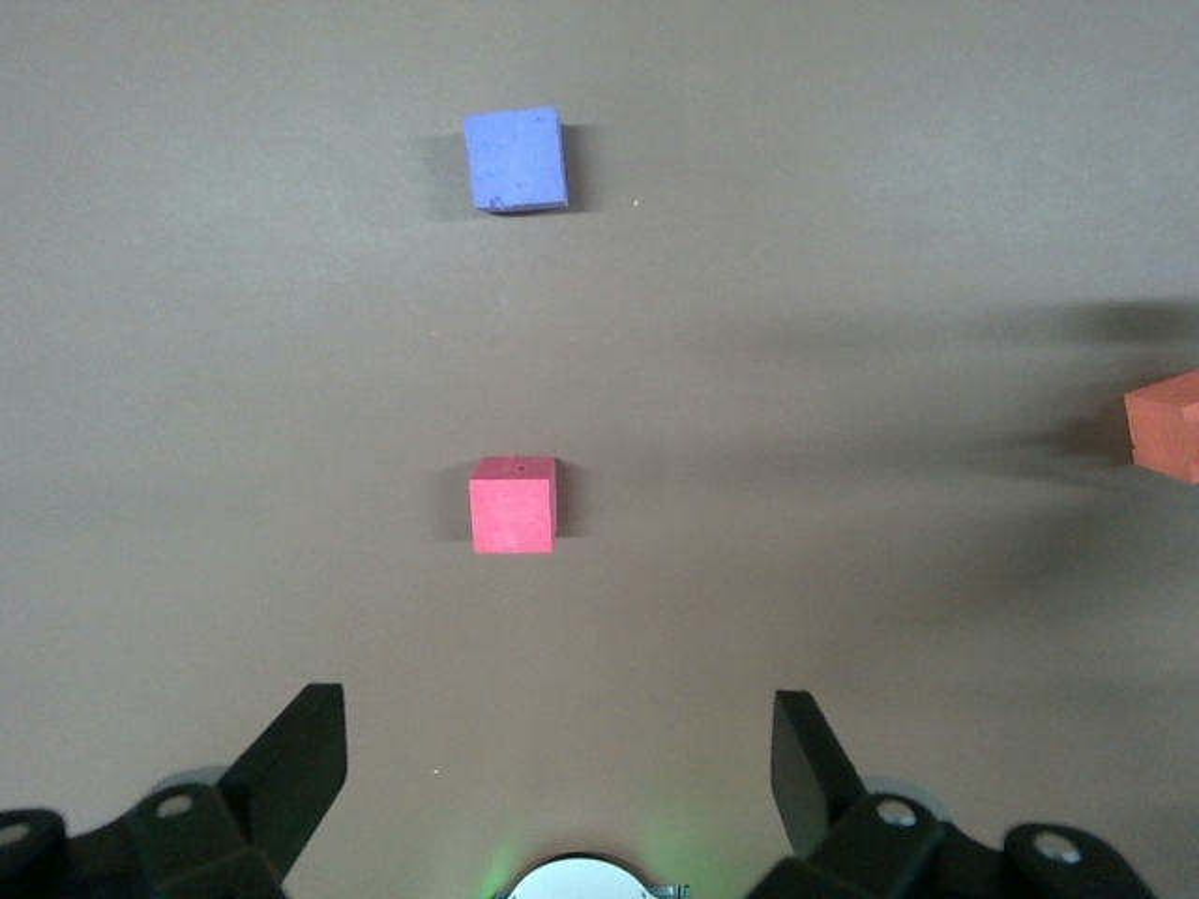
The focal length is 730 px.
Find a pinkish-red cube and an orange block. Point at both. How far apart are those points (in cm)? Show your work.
Pinkish-red cube: at (514, 487), depth ≈ 53.7 cm
Orange block: at (1164, 411), depth ≈ 54.0 cm
Difference across the image ≈ 49.0 cm
Depth difference = 54.0 - 53.7 = 0.3 cm
Total distance = sqrt(difference across the image^2 + depth difference^2) = sqrt(49.0^2 + 0.3^2) = 49.0 cm
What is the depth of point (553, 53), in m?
0.51
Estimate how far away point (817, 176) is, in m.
0.53
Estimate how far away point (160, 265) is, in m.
0.55
